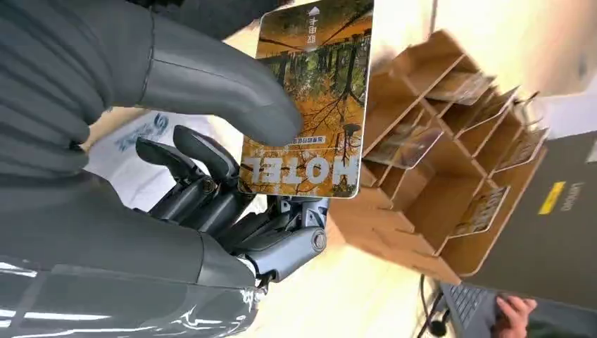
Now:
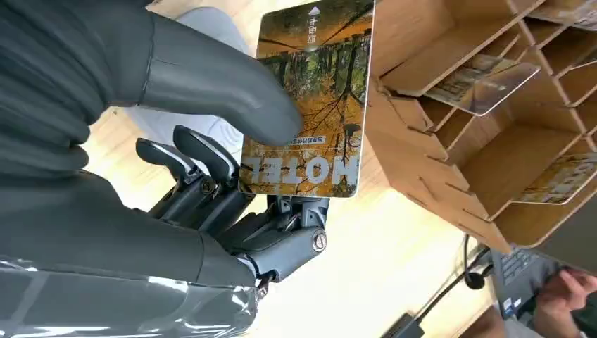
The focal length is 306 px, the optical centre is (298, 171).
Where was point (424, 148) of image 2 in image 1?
[373, 201]
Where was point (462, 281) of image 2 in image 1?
[426, 331]
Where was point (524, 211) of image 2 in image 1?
[460, 246]
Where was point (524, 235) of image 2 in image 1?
[466, 265]
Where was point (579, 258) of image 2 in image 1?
[512, 284]
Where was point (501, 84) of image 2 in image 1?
[420, 143]
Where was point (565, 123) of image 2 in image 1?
[471, 171]
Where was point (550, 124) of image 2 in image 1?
[461, 173]
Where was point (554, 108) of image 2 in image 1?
[460, 160]
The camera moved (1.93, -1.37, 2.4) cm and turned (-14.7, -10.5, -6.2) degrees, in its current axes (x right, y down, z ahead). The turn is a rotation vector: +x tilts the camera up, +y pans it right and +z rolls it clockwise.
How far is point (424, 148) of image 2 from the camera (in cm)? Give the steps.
In image 1: (373, 201)
Lens distortion: small
Without the rotation = (373, 201) rotated by (14.7, 10.5, 6.2) degrees = (437, 133)
Parallax in y = 133 - 148 = -15 px
Pixels from centre = 133 - 171 = -38 px
Depth = (focal length * move down - pixels from centre * move ahead) / parallax = (306 * (-1.37) - (-38) * 2.4) / (-15) = (-419.22 - (-91.2)) / (-15) = -328.02 / (-15) = 21.9 cm
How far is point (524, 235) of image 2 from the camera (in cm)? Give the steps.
In image 1: (466, 265)
Lens distortion: small
Without the rotation = (466, 265) rotated by (14.7, 10.5, 6.2) degrees = (527, 212)
Parallax in y = 212 - 235 = -23 px
Pixels from centre = 212 - 171 = 41 px
Depth = (focal length * move down - pixels from centre * move ahead) / parallax = (306 * (-1.37) - 41 * 2.4) / (-23) = (-419.22 - 98.4) / (-23) = -517.62 / (-23) = 22.5 cm
